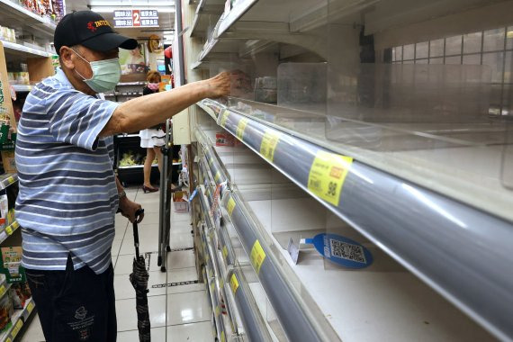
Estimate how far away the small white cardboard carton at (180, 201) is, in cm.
515.6
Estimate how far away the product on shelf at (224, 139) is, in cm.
247.7
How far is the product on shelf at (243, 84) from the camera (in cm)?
187.1
